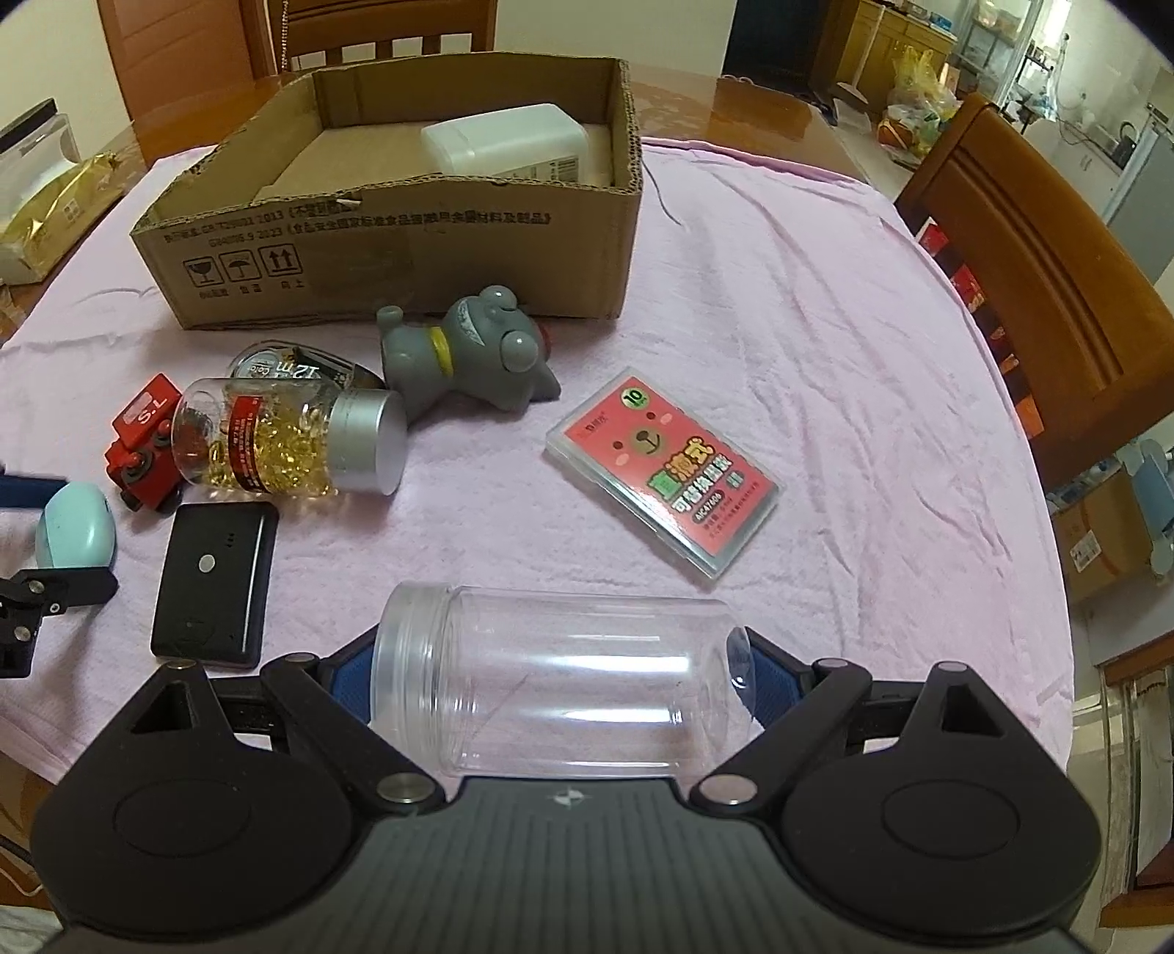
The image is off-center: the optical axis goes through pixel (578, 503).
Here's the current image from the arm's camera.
**Question:** Estimate the camera-relative 3D coordinates of the grey rubber pig. Units: inches. Axes: x right, y down, z forward.
**Answer:** (-1.2, -2.3, 7.8)

**Question:** Roughly where is the red card pack relative to the camera, in inches? Use x right, y down, z forward for the axes and give x, y, z.
**Answer:** (1.7, -0.4, 8.2)

